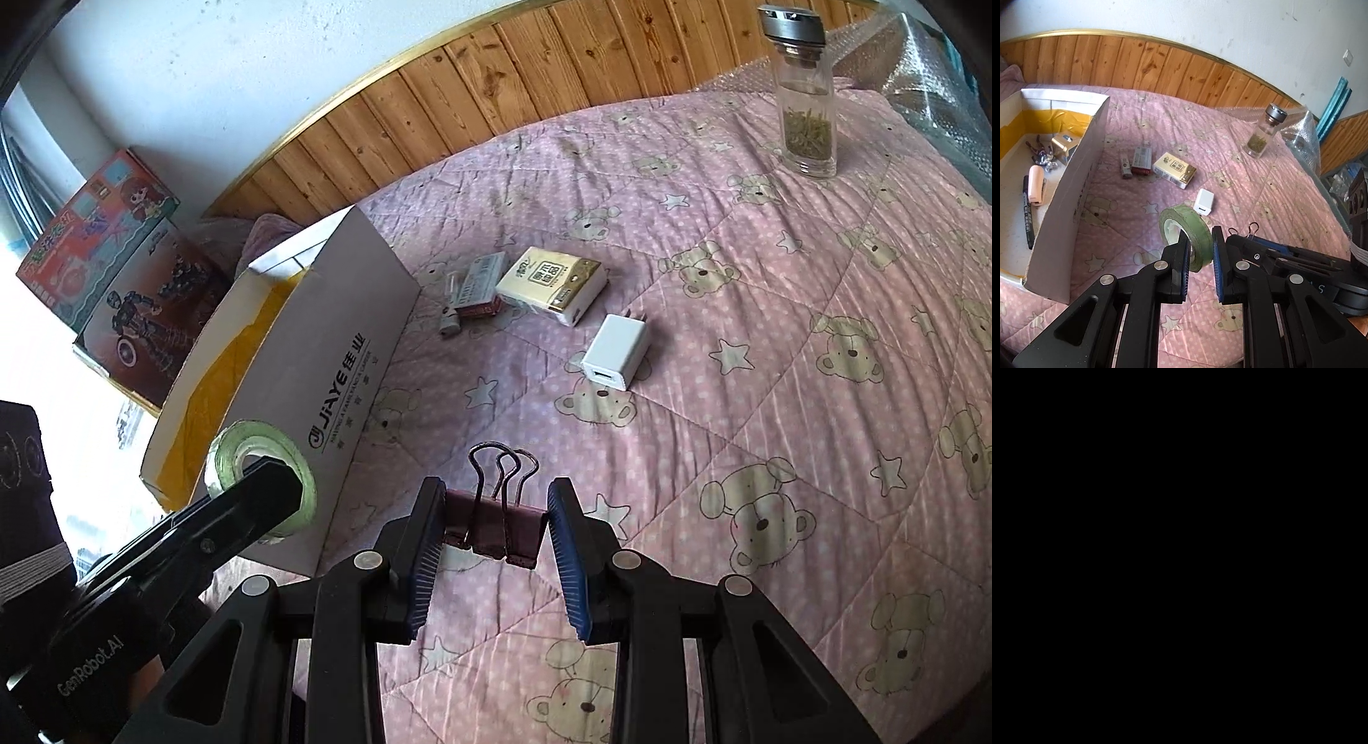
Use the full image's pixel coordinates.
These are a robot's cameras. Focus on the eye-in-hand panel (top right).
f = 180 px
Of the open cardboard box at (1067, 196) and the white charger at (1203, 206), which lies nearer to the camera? Of the open cardboard box at (1067, 196) and the white charger at (1203, 206), the camera is closer to the open cardboard box.
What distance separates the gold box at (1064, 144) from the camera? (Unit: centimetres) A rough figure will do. The range from the camera to the gold box at (1064, 144) is 24 cm.
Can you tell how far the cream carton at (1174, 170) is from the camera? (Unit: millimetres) The range from the camera to the cream carton at (1174, 170) is 335 mm.
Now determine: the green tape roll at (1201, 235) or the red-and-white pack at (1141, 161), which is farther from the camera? As for the green tape roll at (1201, 235) and the red-and-white pack at (1141, 161), the farther away is the red-and-white pack.
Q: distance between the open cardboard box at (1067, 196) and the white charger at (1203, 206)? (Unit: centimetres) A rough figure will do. The distance separating the open cardboard box at (1067, 196) and the white charger at (1203, 206) is roughly 22 cm.
